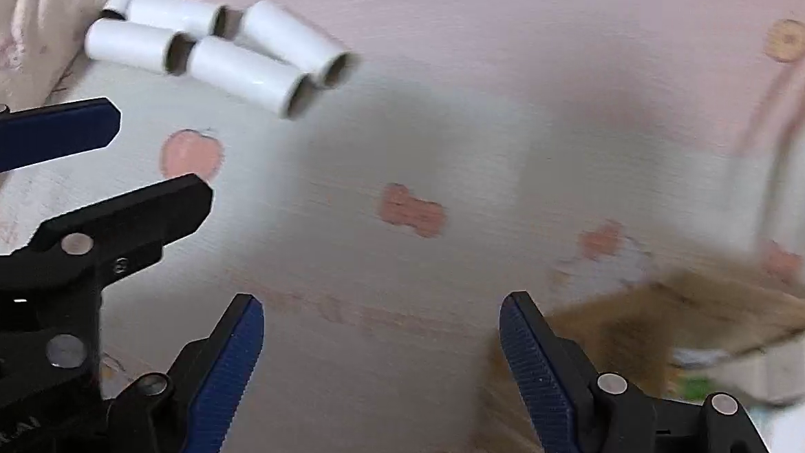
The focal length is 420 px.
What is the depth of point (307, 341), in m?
0.311
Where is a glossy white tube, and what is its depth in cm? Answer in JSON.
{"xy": [197, 18], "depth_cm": 33.4}
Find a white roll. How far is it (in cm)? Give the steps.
Pixel: (224, 65)
Endpoints: (235, 96), (255, 51)
Apparent size = √((255 - 235)² + (96 - 51)²) = 49 px
Actual size ≈ 4.1 cm
Distance from the camera = focal length × actual size / apparent size = 420 × 4.1 / 49 = 35.1 cm
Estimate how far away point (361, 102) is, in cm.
39.0
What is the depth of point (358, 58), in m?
0.402
